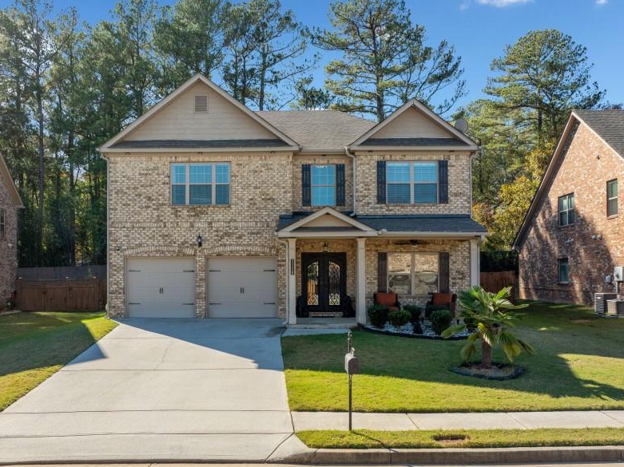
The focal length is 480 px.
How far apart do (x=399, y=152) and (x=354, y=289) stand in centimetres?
498

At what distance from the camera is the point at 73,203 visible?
95.5ft

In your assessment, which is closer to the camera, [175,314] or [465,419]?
[465,419]

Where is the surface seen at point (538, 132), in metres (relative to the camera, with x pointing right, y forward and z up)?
(16.04, 35.58, 7.11)

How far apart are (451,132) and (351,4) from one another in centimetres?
1893

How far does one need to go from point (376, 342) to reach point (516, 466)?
6.58m

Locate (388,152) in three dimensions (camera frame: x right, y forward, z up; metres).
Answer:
(2.61, 16.79, 2.77)

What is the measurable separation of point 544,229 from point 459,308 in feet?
41.0

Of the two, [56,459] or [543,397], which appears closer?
[56,459]

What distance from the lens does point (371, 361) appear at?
34.3ft

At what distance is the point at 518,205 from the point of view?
96.6 feet

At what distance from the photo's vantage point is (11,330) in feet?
50.6

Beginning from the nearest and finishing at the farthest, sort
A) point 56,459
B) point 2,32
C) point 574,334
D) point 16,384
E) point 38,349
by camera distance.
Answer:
1. point 56,459
2. point 16,384
3. point 38,349
4. point 574,334
5. point 2,32

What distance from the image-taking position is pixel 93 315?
61.9 feet

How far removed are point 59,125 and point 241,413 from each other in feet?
92.0

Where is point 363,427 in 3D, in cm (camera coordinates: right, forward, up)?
(71, 662, -272)

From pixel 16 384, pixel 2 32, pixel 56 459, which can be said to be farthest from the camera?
pixel 2 32

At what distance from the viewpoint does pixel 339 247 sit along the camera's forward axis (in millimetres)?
16581

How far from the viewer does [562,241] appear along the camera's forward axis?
24.0 m

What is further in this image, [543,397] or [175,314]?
[175,314]

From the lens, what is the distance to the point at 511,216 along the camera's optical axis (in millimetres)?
29749

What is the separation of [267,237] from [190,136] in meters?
4.53

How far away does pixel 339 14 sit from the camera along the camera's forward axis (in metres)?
32.2
